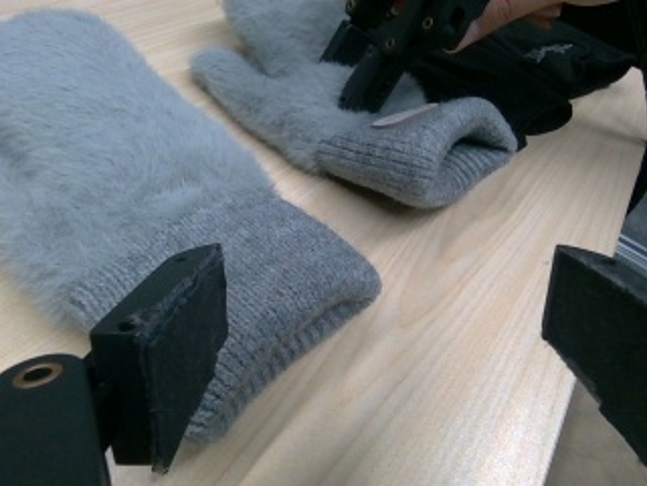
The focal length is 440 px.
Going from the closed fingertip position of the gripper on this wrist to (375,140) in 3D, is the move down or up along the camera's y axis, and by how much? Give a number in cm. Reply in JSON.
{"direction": "up", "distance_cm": 5.3}

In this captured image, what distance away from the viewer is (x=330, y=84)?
9.44 inches

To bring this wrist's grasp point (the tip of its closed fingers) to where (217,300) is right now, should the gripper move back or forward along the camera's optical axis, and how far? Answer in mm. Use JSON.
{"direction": "back", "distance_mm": 22}

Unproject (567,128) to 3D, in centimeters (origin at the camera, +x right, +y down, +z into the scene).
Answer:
(17.0, -8.0, 29.5)

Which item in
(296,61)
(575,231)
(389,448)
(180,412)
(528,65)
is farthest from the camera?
(528,65)

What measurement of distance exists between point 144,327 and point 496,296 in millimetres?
160

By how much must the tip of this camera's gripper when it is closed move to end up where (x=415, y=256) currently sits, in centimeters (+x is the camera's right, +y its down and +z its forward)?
(2.6, -0.1, 8.5)

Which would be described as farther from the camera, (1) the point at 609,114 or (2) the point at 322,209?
(1) the point at 609,114

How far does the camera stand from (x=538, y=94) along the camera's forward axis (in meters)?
0.288

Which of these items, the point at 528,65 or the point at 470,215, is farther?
the point at 528,65

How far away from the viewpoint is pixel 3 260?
151mm

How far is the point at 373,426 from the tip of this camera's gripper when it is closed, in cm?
6.3

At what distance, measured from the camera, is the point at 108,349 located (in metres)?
0.065

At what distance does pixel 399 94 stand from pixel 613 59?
0.709ft

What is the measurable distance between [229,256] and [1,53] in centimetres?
15.1

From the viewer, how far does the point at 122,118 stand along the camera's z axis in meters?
0.185

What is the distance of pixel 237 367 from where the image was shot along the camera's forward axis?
0.116 metres

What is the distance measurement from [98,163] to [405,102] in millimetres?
168

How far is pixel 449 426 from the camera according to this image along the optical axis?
149 millimetres

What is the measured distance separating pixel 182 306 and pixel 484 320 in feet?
0.460

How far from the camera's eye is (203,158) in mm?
177

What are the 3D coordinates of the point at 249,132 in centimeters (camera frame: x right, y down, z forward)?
(-3.9, -5.9, 23.7)

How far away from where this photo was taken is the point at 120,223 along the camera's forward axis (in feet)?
0.502

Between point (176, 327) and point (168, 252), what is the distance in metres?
0.074

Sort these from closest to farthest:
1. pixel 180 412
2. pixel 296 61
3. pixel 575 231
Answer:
pixel 180 412 → pixel 575 231 → pixel 296 61

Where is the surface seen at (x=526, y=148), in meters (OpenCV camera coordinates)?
(0.129, -0.060, 0.270)

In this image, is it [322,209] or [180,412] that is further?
[322,209]
